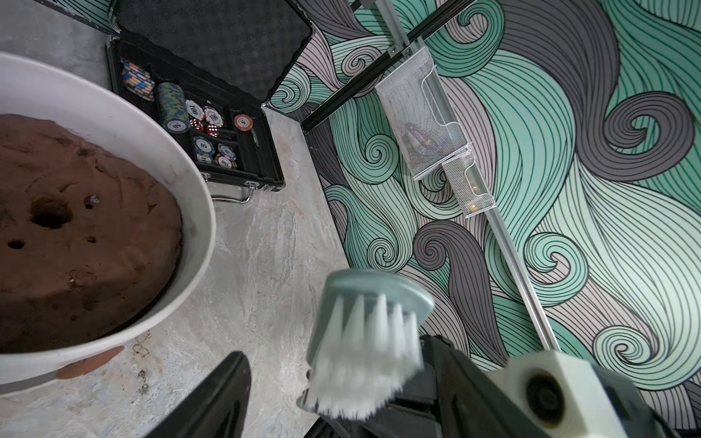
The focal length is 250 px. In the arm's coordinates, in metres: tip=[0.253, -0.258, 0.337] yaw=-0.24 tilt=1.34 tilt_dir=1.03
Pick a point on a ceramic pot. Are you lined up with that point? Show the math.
Ceramic pot: pixel (197, 228)
Spot straight below the gripper: (88, 419)
Gap right in the picture ~ -0.024 m, ignoring height (the point only appears right of the landing spot because of the viewpoint)
Gap up in the picture ~ 0.141 m
Picture right, in the arm's axes = (cos(yaw), sin(yaw)) = (cos(-0.24), sin(-0.24)) = (0.971, -0.238)
Picture up, in the arm's axes = (-sin(yaw), cos(yaw)) = (0.238, 0.971)
Move = gap right * picture right + gap up * picture up = -0.024 * (0.971, -0.238) + 0.141 * (0.238, 0.971) = (0.010, 0.143) m
Target = tip + move = (0.253, -0.258) + (0.010, 0.143) = (0.263, -0.115) m
Distance to move = sqrt(0.010**2 + 0.143**2) = 0.143 m
Lined up (within 0.02 m)? 0.143 >= 0.02, so no
